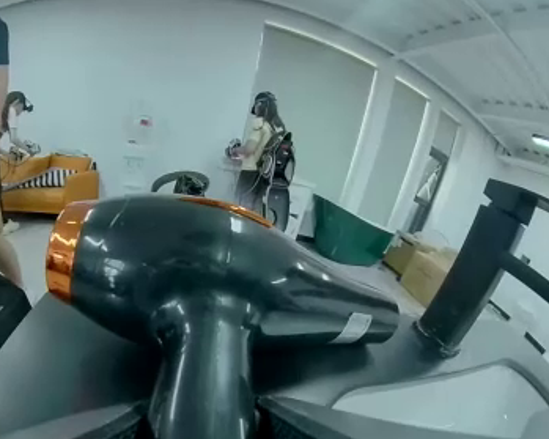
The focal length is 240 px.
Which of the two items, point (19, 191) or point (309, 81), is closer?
point (19, 191)

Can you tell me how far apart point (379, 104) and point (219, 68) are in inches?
78.08

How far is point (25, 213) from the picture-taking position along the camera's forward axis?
1747 millimetres

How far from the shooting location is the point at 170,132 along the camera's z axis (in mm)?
2400

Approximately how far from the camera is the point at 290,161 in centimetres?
209.8

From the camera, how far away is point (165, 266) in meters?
0.08

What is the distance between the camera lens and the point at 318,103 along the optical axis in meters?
2.93

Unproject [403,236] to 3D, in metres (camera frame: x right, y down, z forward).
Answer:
(1.700, 0.161, 3.172)

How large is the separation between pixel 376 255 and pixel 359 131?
5.184 ft

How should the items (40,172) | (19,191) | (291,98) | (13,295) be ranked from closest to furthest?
(13,295) → (19,191) → (40,172) → (291,98)

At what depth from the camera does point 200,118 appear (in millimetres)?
2478

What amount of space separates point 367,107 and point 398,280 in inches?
85.79

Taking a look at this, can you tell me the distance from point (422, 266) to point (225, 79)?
9.475 ft

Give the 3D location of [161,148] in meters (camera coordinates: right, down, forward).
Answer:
(-1.149, -0.809, 2.399)

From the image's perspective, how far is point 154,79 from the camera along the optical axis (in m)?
2.21

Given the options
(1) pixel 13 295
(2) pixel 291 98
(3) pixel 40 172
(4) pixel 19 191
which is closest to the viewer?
(1) pixel 13 295

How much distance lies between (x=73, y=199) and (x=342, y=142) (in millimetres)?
3114

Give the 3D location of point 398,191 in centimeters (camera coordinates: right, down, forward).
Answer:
(183.9, -47.0, 365.2)

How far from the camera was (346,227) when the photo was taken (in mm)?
2716

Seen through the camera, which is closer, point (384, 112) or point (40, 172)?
point (40, 172)

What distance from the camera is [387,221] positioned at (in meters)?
3.75

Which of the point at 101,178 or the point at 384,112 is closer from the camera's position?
the point at 101,178

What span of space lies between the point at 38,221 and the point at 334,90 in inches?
141.03
